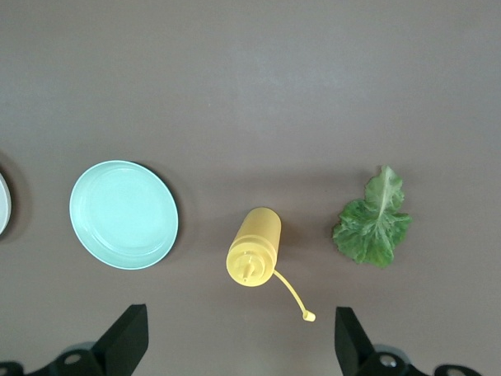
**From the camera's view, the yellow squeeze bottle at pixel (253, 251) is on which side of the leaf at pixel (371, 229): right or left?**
left

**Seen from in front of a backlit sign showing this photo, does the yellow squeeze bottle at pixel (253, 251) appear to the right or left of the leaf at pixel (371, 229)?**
left

